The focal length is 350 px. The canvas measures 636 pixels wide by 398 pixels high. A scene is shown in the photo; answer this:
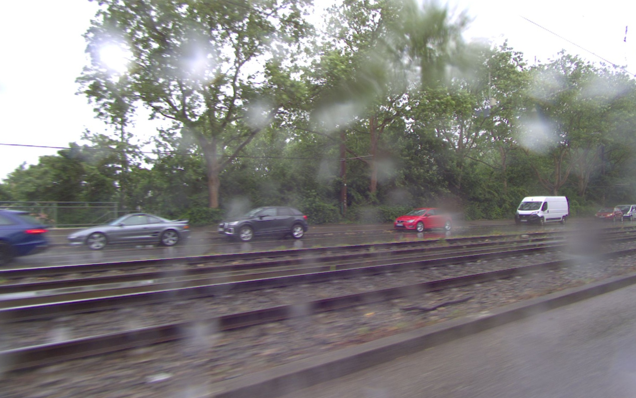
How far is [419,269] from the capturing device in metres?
7.40

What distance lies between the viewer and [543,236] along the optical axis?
14105 millimetres

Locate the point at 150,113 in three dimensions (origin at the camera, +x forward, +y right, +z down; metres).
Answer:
(20.09, -9.63, -4.74)

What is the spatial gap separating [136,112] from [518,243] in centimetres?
2323

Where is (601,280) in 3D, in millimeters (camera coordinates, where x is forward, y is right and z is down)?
(6122, 4956, 1360)

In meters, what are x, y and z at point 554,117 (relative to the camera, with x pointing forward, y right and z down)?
(37.39, 25.18, -8.32)

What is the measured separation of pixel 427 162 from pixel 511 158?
21729 millimetres

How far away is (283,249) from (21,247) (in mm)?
6623

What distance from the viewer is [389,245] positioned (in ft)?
37.4

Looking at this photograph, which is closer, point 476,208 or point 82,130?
point 82,130

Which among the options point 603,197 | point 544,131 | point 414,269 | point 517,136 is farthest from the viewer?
point 603,197

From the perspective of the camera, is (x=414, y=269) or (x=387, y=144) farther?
(x=387, y=144)

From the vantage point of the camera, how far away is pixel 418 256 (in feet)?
28.5

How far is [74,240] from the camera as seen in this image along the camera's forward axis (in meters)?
9.60

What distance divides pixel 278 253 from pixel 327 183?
58.0 feet

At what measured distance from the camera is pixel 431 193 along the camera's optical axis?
3038 centimetres

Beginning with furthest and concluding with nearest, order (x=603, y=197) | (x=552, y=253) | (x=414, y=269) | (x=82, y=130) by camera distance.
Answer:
(x=603, y=197), (x=82, y=130), (x=552, y=253), (x=414, y=269)

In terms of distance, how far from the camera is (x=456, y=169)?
29847 mm

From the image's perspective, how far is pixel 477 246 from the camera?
33.7ft

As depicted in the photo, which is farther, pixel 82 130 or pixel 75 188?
pixel 82 130

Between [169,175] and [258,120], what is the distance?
629 cm

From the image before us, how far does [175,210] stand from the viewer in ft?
65.4

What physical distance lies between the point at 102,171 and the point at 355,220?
17.4 meters
